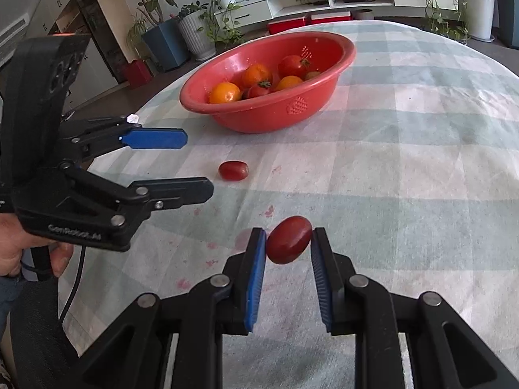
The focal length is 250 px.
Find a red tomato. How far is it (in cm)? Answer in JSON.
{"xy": [287, 242], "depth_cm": 11.6}
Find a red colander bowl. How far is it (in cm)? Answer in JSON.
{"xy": [329, 53], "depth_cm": 26.7}
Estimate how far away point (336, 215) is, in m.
0.17
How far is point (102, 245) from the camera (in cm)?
9.9
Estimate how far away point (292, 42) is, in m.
0.30
